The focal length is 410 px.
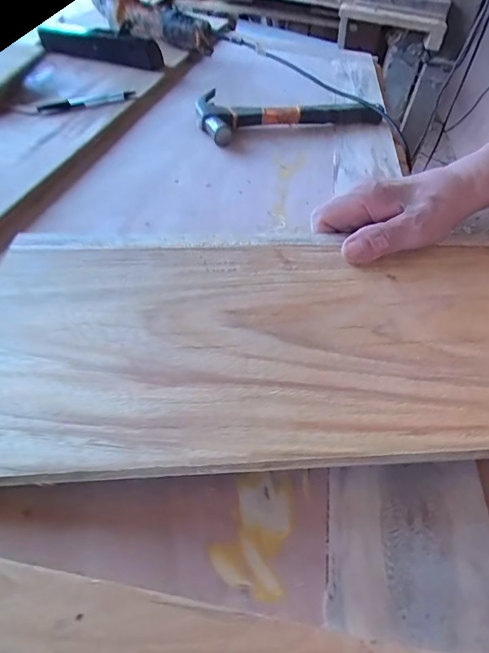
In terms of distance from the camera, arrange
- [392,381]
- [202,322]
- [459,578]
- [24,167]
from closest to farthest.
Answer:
[459,578]
[392,381]
[202,322]
[24,167]

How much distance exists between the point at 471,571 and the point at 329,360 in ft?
0.434

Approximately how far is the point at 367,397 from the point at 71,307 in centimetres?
20.5

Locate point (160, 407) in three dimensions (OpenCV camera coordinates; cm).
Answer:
(-4.8, 4.6, 23.1)

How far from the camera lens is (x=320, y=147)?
23.24 inches

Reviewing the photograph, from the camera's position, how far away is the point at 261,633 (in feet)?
0.562

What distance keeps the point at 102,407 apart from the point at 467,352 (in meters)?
0.235

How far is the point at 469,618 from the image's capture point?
19.4cm

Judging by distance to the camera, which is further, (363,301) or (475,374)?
(363,301)

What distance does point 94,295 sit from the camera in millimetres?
292

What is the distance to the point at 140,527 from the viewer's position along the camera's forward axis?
8.07 inches

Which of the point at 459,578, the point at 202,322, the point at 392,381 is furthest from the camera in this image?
the point at 202,322

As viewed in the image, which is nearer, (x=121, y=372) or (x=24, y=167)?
(x=121, y=372)

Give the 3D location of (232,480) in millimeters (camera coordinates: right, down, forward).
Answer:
(-7, 86, 228)

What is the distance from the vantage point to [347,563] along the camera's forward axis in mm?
207

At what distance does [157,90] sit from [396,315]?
575 mm

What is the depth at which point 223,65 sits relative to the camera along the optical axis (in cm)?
79.7

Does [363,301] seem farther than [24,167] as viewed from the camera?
No

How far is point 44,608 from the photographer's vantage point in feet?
0.553

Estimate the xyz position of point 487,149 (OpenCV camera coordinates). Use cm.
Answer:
(21.9, -16.0, 36.6)

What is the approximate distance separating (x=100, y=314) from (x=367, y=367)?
0.593ft

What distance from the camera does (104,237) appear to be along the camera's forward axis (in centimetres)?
34.6

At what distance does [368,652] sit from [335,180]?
0.485 m
